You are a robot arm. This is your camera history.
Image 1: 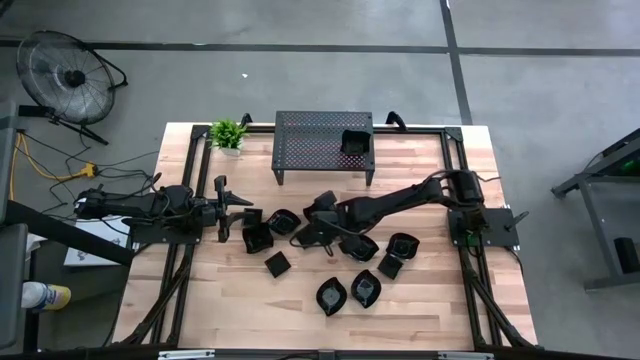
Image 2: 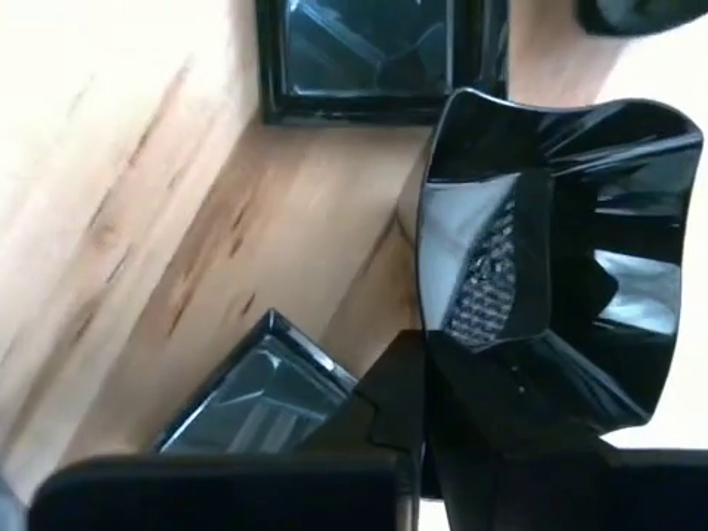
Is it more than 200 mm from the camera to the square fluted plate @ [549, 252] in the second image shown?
No
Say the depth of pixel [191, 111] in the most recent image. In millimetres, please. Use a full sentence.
Along the camera's viewing axis, pixel [191, 111] in the most recent image is 109 mm out.
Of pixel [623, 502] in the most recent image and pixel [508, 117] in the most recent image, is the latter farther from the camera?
Yes
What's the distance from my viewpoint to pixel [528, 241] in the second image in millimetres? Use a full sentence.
The distance from the camera to pixel [528, 241] in the second image comes out to 116 mm.
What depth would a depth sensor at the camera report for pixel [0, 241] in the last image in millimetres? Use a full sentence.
Pixel [0, 241] in the last image sits 102 mm from the camera.
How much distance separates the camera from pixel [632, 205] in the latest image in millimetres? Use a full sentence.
The scene depth at pixel [632, 205] in the latest image is 118 mm.
